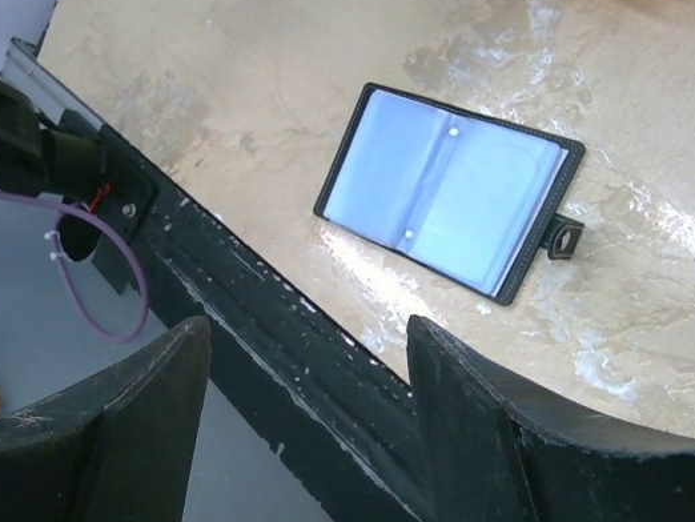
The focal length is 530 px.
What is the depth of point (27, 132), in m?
0.456
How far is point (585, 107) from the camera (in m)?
0.297
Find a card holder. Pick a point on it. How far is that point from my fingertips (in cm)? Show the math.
Where the fingertips would meet: pixel (305, 328), depth ≈ 14.9 cm
Card holder: pixel (457, 189), depth ≈ 33.1 cm
Ahead = object depth - fingertip depth = 33.1 - 14.9 = 18.2 cm
Right of the fingertips ≈ 9.4 cm
Down from the fingertips ≈ -6.6 cm
Straight-line distance = √(ahead² + right² + down²) = √(18.2² + 9.4² + (-6.6)²) = 21.5 cm
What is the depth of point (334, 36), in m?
0.400
